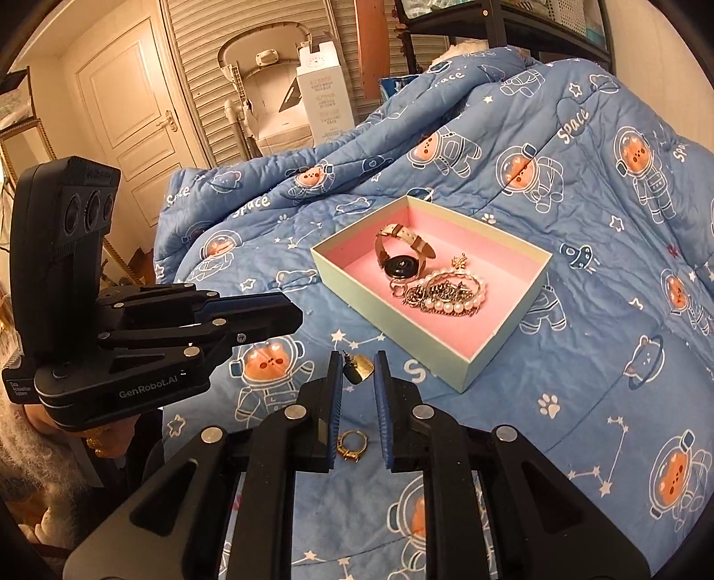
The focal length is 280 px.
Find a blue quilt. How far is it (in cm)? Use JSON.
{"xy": [551, 154], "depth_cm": 26.9}
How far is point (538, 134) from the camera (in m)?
0.268
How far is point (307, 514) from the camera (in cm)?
14.0
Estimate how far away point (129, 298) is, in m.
0.128
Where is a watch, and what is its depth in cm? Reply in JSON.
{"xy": [402, 268], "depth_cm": 29.5}
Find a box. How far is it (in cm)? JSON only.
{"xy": [321, 79], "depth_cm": 52.9}
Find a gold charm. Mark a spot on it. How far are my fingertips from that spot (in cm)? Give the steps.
Where the fingertips would meet: pixel (358, 363), depth ~ 12.9 cm
Gold charm: pixel (358, 367), depth ~ 12.1 cm
Ahead = object depth - fingertip depth = 12.1 - 12.9 = -0.8 cm
Right of the fingertips ~ 0.0 cm
Down from the fingertips ~ -0.1 cm
Straight-line distance = sqrt(ahead**2 + right**2 + down**2) = sqrt((-0.8)**2 + 0.0**2 + (-0.1)**2) = 0.8 cm
